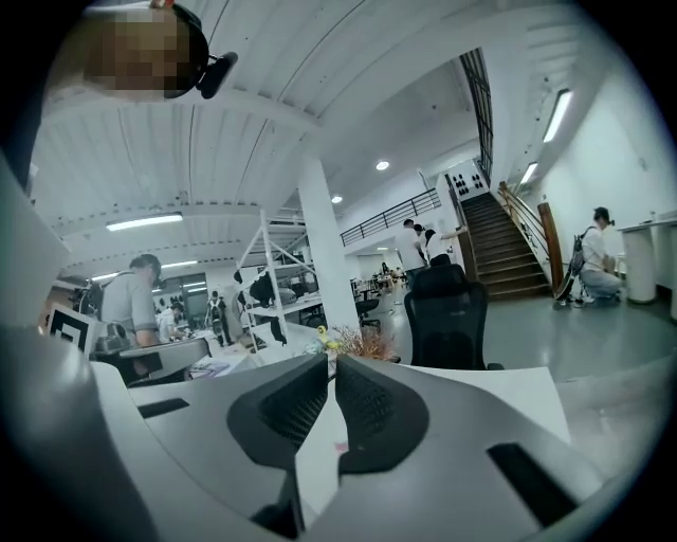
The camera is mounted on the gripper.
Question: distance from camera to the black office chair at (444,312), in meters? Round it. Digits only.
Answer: 0.82

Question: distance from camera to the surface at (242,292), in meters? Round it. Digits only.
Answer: 2.61

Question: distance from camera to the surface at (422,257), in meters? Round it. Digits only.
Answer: 2.43

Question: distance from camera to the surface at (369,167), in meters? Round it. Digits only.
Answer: 5.54

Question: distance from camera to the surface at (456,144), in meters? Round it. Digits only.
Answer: 4.21

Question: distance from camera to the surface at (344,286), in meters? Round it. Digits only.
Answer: 1.53

